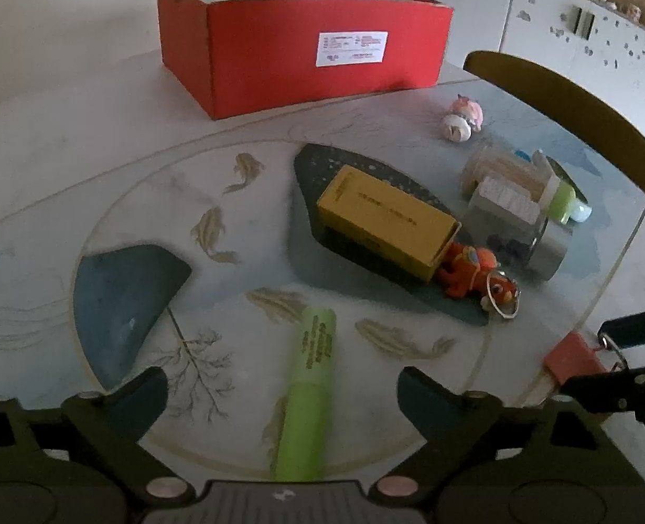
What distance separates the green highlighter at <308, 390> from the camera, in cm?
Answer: roughly 15.2cm
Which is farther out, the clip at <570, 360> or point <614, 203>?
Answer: point <614, 203>
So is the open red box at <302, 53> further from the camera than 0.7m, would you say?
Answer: no
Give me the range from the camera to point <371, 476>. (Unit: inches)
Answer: roughly 5.6in
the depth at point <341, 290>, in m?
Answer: roughly 0.207m
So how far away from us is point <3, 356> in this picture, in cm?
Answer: roughly 15.2cm
